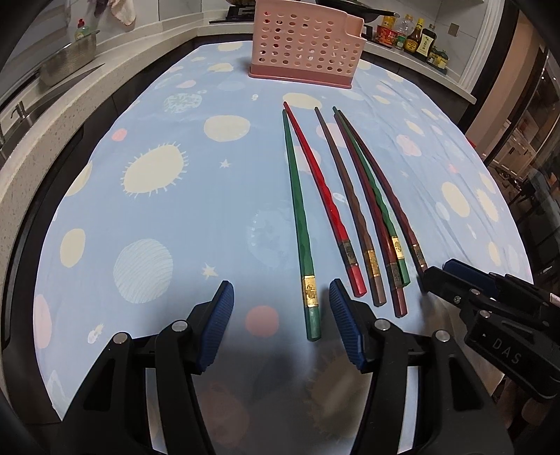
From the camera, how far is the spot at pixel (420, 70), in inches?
about 22.5 inches
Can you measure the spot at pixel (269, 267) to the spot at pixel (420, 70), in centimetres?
about 100.7 centimetres
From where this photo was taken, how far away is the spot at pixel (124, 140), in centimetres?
about 18.0 centimetres
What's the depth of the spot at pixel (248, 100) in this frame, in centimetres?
about 23.8 centimetres
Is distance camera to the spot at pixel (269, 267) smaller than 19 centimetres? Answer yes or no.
yes
